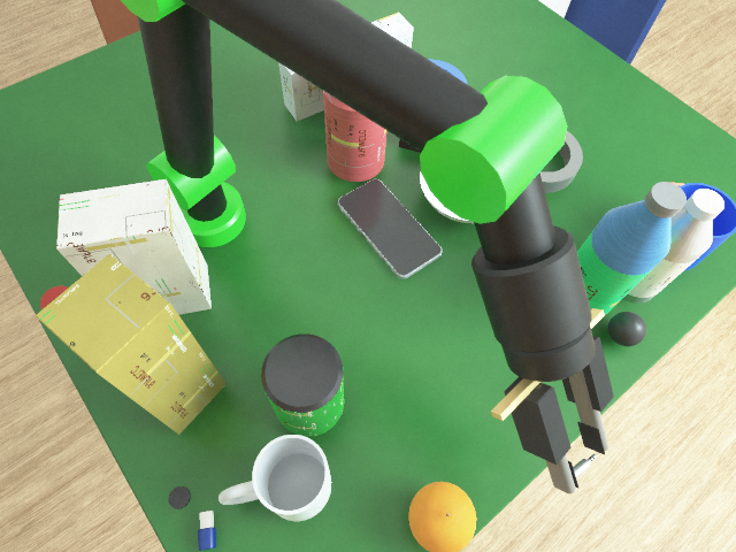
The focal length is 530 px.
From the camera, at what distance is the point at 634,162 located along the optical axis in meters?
0.75

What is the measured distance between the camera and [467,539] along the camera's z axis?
47.7 cm

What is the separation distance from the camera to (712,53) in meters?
2.07

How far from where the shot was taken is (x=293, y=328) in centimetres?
61.6

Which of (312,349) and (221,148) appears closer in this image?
(312,349)

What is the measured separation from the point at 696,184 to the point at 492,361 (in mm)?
327

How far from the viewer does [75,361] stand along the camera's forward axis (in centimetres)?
58.9

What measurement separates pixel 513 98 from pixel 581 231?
424 mm

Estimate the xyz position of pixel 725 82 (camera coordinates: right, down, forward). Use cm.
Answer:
(133.7, -72.6, 199.1)

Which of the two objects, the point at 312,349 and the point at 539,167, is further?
the point at 312,349

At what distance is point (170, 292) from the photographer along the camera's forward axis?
571 millimetres

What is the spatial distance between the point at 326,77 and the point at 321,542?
423mm

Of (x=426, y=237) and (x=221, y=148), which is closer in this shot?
(x=221, y=148)

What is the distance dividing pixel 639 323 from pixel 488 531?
33.47 inches

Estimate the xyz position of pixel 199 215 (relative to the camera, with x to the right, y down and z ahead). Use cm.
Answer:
(-20.0, -7.2, 63.0)

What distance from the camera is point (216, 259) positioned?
2.154ft

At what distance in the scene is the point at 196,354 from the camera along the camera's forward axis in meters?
0.48
